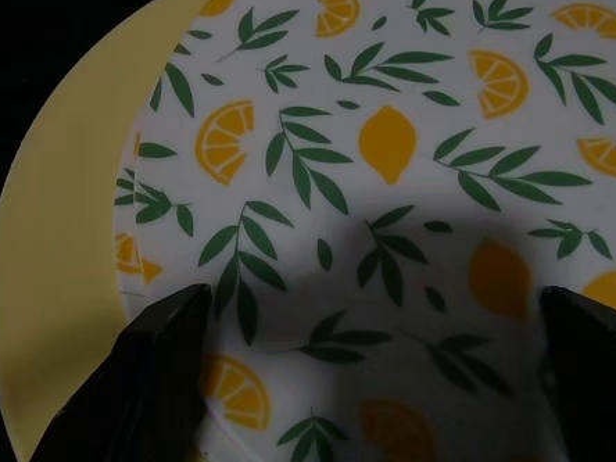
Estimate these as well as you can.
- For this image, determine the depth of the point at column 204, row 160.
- about 12 centimeters
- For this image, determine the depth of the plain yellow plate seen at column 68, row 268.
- about 12 centimeters
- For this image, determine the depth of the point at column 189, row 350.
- about 9 centimeters
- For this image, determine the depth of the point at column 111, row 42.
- about 15 centimeters
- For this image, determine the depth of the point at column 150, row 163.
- about 13 centimeters
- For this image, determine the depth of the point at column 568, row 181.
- about 11 centimeters
